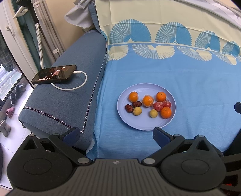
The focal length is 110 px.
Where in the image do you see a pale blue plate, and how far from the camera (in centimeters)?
(144, 125), 33.5 centimeters

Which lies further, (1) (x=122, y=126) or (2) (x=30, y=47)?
(2) (x=30, y=47)

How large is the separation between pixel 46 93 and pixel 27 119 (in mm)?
91

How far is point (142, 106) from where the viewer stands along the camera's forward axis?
14.90 inches

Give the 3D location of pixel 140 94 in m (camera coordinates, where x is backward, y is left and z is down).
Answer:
(-0.412, -0.089, -0.022)

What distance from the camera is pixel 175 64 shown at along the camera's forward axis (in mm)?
514

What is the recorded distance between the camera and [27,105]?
0.241m

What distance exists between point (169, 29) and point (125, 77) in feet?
1.523

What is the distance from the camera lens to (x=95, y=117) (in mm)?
366

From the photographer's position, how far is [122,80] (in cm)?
49.7

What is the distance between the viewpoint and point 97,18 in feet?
1.876

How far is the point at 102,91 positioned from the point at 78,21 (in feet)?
1.822

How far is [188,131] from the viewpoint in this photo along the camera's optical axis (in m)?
0.290

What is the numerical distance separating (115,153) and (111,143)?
0.030 m

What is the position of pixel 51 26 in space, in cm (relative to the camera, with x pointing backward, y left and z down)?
(-69.7, 58.3, -65.0)

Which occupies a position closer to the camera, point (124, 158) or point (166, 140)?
point (166, 140)

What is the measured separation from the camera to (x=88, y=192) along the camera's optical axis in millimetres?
36

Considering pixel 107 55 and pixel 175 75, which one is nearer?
pixel 175 75
